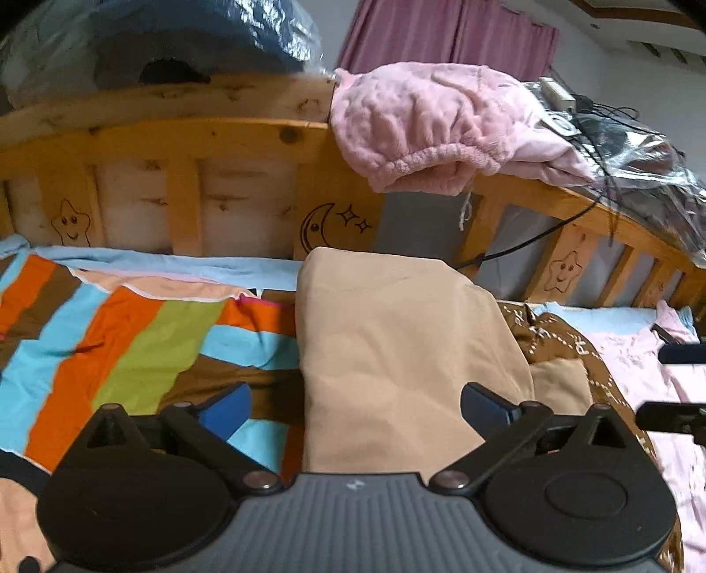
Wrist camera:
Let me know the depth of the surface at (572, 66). Estimated at 208.6 centimeters.
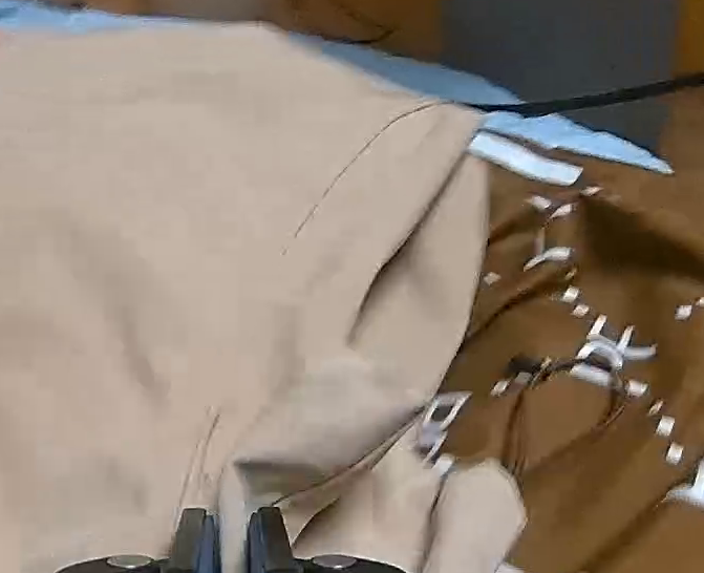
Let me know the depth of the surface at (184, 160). Estimated at 27.9 centimeters.
